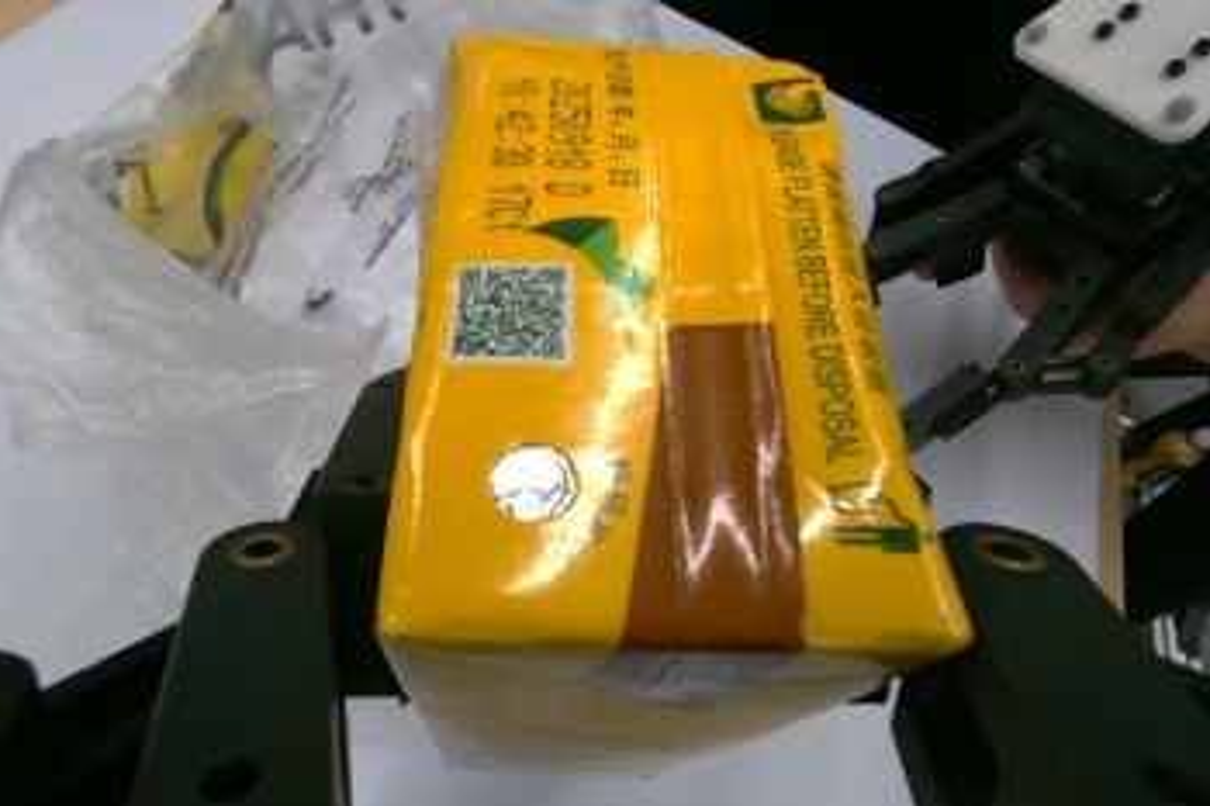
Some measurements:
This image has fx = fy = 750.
Image-space vertical direction needed to move the yellow carton at (668, 579) onto the barcode label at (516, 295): up or down?
up
Can you confirm whether the barcode label is wider than 3 centimetres?
nope
